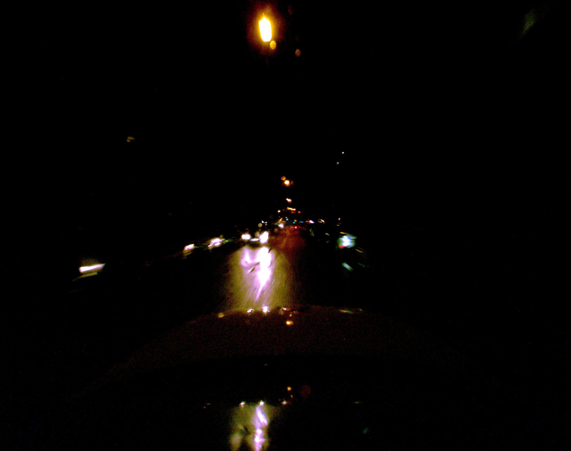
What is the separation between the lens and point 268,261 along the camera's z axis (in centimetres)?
906

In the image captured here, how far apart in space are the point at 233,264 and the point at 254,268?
1.23 meters

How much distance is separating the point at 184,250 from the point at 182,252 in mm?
268

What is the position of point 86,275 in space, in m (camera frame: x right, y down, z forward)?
(-4.85, 1.22, 5.11)

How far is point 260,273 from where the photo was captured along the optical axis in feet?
22.1

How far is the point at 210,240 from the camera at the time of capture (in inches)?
529

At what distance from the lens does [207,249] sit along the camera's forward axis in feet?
42.8

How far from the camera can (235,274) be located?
6683 millimetres

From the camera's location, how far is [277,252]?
469 inches

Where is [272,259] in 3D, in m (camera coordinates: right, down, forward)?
(-0.77, 1.56, 9.56)

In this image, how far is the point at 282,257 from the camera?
10.4 m

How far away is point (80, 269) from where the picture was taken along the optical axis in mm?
5022

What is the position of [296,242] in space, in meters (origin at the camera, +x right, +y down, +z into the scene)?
(0.63, 1.62, 19.41)

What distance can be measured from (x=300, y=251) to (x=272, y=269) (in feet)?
16.8

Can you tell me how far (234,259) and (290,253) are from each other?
3.23 metres

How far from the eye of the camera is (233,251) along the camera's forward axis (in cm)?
1228

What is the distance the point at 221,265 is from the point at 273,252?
14.3 feet
